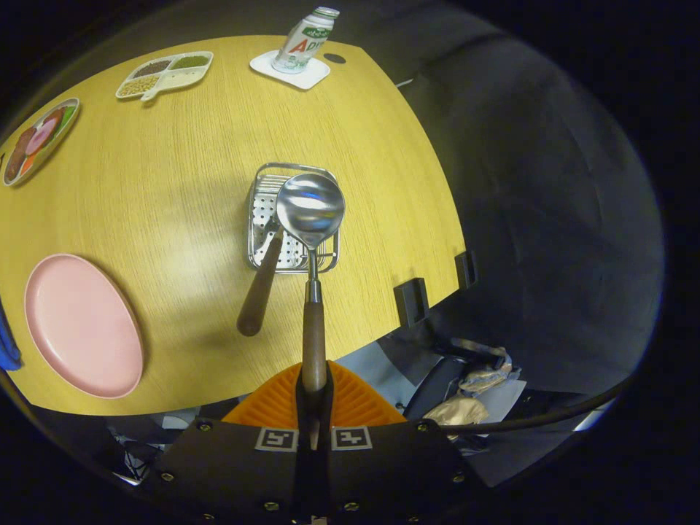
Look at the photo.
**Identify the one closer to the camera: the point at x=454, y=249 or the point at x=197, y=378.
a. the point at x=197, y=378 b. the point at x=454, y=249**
a

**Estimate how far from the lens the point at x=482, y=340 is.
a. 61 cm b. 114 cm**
b

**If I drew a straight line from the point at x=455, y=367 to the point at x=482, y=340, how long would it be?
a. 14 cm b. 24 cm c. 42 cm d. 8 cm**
b

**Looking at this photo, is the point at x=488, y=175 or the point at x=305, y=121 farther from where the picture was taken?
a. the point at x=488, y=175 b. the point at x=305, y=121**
a

